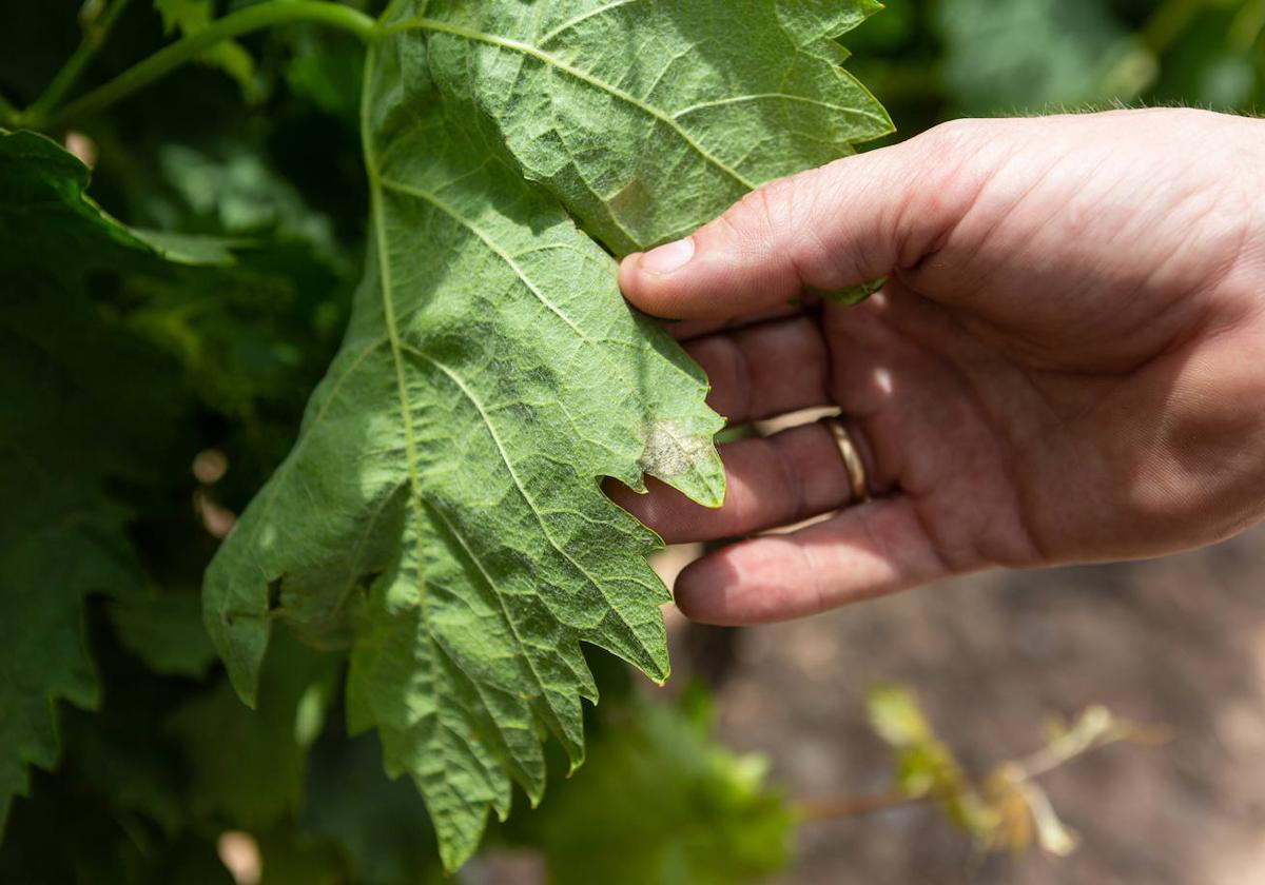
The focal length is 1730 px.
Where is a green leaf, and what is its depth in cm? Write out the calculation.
Pixel: (472, 475)
Endpoints: (447, 861), (491, 146)
Size in pixels = sqrt((491 - 447)^2 + (861 - 146)^2) = 716 px
Physical size: about 12.8 cm
Depth = focal length * physical size / size in pixels = 1730 * 12.8 / 716 = 30.9 cm
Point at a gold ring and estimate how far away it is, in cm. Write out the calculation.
Pixel: (849, 456)
Endpoints: (833, 415), (865, 500)
Size in pixels = sqrt((865 - 833)^2 + (500 - 415)^2) = 91 px
Physical size: about 2.0 cm
Depth = focal length * physical size / size in pixels = 1730 * 2.0 / 91 = 38.0 cm
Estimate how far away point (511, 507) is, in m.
0.304
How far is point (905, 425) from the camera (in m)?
0.366
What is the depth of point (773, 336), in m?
0.366
